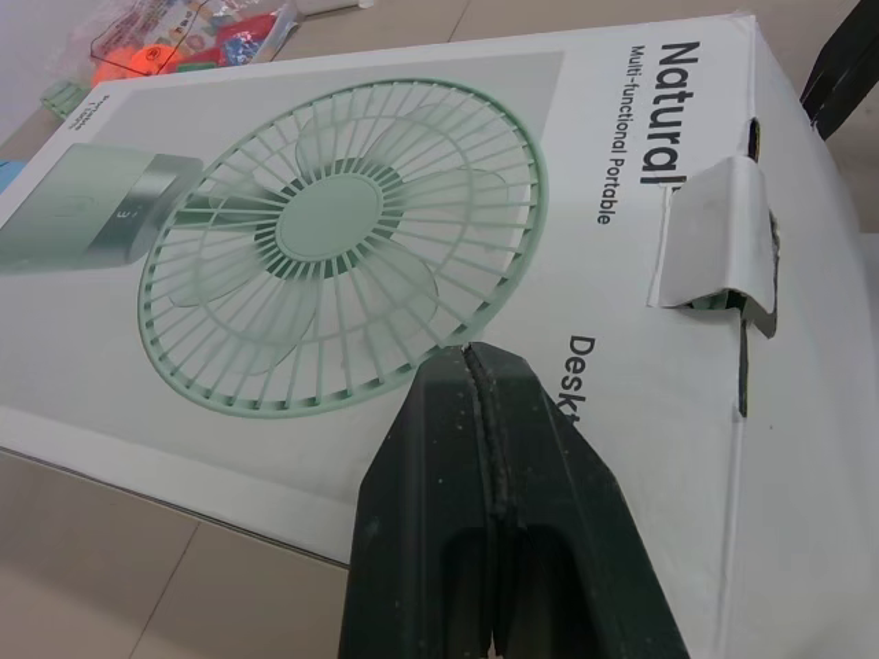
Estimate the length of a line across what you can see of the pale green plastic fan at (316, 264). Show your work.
True span ≈ 10.7 cm
Opposite edges: (158, 370), (523, 127)
Apparent span = √((523 - 158)² + (370 - 127)²) = 438 px
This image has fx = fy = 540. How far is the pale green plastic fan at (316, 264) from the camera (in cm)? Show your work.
Depth = focal length × true span / apparent span = 540 × 10.7 / 438 = 13.2 cm
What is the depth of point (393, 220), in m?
0.130
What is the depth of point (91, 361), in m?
0.135
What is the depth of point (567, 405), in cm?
9.5
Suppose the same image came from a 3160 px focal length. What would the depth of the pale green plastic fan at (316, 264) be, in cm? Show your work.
Depth = focal length × true span / apparent span = 3160 × 10.7 / 438 = 77.2 cm
